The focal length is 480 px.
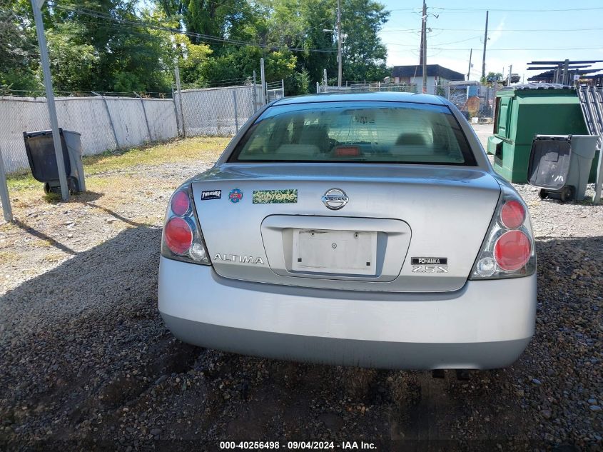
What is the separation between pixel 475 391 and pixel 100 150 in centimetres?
1530

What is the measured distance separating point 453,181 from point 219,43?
43.9m

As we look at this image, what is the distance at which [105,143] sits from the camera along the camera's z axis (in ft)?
52.1

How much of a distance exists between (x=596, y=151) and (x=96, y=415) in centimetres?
793

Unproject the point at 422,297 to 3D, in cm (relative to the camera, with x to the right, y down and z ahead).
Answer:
(51, 30, 202)

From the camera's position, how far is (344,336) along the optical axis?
6.63 feet

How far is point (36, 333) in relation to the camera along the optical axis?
332 centimetres

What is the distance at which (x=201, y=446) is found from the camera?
2.19 m

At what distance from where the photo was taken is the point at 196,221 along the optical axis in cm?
225

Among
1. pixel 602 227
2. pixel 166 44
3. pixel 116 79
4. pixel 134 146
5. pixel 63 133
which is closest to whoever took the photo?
pixel 602 227

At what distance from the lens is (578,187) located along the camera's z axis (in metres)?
7.23

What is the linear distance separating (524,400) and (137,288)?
3.03 m

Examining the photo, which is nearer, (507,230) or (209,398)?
(507,230)

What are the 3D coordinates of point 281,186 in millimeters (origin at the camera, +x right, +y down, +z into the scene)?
(-89, -178, 2141)

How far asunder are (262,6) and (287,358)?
51113mm

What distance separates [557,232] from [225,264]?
493 centimetres

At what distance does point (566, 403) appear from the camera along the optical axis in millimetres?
2461

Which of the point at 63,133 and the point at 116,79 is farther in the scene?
the point at 116,79

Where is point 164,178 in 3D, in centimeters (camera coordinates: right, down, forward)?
(-306, -107, 1069)

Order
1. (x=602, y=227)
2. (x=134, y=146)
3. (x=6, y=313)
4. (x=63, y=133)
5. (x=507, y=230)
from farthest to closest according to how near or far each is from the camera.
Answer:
(x=134, y=146), (x=63, y=133), (x=602, y=227), (x=6, y=313), (x=507, y=230)

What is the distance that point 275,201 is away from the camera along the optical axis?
2.12 meters

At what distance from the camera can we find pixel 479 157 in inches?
102

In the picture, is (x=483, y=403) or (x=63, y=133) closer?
(x=483, y=403)
